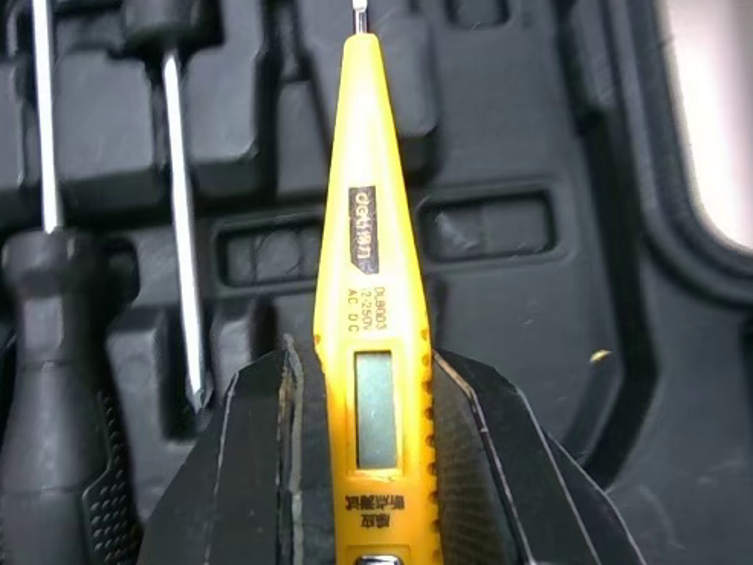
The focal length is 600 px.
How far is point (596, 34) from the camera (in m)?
0.110
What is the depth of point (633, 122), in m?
0.107
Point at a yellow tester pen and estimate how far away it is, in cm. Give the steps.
Pixel: (368, 231)
Edges: (315, 337), (428, 329)
Size in pixels = √((428 − 315)² + (337 − 329)²) = 113 px
Real size ≈ 1.8 cm
Distance from the camera = focal length × real size / size in pixels = 600 × 1.8 / 113 = 9.6 cm
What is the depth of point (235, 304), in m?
0.114
